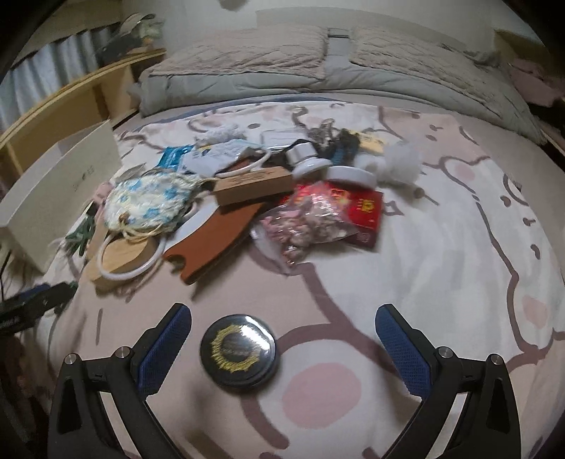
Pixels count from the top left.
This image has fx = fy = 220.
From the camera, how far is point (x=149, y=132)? 41.2 centimetres or so.
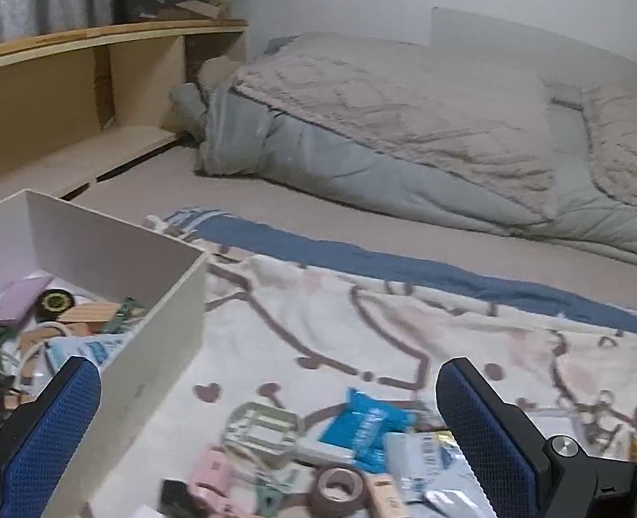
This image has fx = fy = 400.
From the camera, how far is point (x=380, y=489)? 25.5 centimetres or so.
